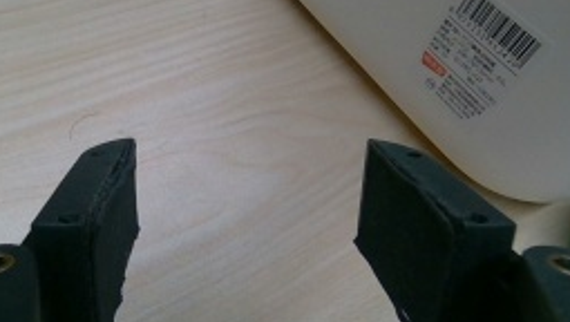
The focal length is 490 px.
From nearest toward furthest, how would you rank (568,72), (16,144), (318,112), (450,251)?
(450,251) < (568,72) < (16,144) < (318,112)

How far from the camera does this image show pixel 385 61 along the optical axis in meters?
0.180

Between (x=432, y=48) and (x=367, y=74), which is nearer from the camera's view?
(x=432, y=48)

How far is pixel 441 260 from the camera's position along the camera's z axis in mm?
80

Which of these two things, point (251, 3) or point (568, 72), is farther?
point (251, 3)

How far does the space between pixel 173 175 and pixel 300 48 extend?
0.272 feet

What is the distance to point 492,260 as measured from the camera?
78mm

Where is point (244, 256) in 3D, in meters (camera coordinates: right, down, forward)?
(-0.013, 0.030, 0.153)

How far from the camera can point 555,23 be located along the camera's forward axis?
12.8cm

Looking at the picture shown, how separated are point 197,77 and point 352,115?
2.44 inches

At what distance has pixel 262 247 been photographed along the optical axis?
0.156 meters

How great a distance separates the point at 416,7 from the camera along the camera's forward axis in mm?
158

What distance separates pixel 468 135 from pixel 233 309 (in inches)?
3.62

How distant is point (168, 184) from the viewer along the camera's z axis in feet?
0.526

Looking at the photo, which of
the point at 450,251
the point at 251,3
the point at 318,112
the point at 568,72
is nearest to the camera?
the point at 450,251

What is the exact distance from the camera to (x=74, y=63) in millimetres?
180

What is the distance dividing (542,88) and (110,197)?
11.7 centimetres

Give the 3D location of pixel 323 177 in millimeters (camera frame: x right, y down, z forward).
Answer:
(13, 6, 175)

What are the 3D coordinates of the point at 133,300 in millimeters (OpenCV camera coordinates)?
(-44, 41, 137)

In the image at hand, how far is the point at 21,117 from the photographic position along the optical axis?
162 millimetres

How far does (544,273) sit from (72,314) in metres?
0.067

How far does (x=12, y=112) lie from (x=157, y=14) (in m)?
0.075

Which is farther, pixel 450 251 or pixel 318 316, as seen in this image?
pixel 318 316
